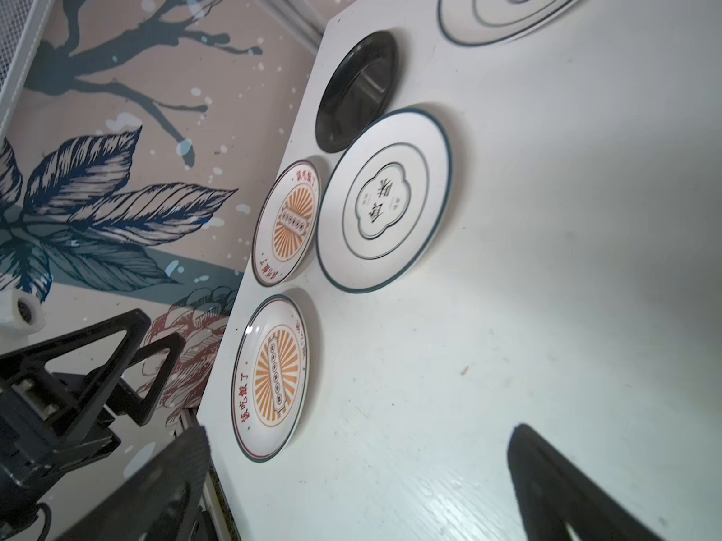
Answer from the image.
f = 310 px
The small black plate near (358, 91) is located 39.9 centimetres from the end effector's fingertips.
